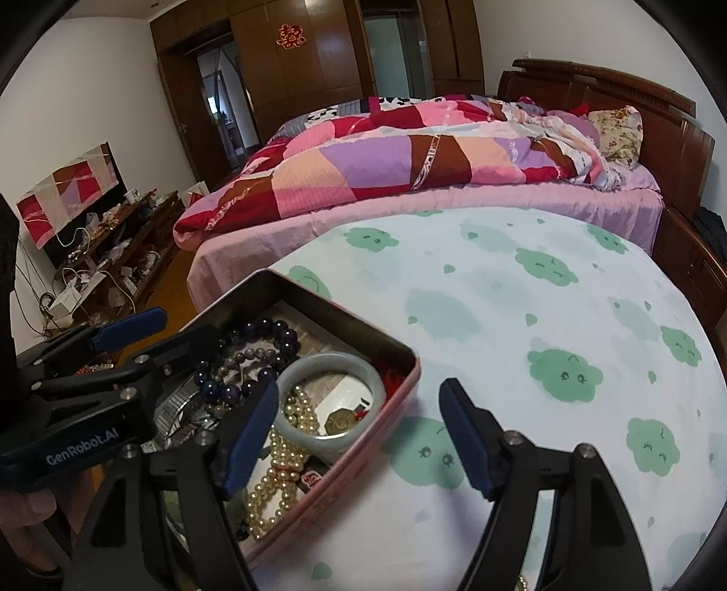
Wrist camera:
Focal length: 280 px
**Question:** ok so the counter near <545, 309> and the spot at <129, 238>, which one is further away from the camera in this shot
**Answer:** The spot at <129, 238>.

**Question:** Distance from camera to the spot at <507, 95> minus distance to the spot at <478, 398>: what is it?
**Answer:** 142.0 cm.

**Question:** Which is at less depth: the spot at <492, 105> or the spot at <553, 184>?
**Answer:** The spot at <553, 184>.

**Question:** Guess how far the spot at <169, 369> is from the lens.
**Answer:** 10.0 cm.

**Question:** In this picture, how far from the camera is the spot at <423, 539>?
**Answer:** 11.0 cm.

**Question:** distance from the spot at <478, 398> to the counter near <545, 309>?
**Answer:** 10.4 cm.

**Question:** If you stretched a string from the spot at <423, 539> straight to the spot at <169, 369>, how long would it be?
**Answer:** 15.4 cm.

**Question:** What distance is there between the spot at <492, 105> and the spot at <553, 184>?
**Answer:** 61.6 cm.

